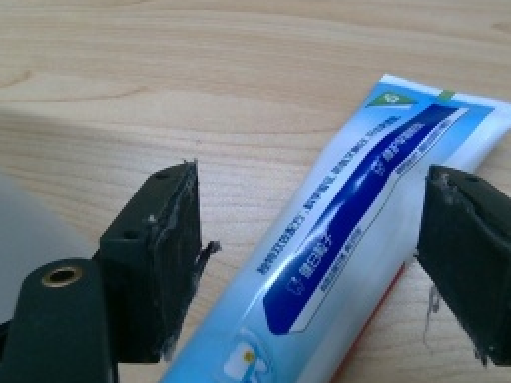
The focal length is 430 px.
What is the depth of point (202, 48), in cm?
21.4
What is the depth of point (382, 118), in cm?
15.8
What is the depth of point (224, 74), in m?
0.20
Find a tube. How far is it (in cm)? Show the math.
Location: (352, 242)
Edge pixels: (275, 224), (379, 298)
Apparent size = √((379 − 275)² + (298 − 224)²) = 128 px
True size ≈ 4.0 cm
Depth = focal length × true size / apparent size = 430 × 4.0 / 128 = 13.4 cm
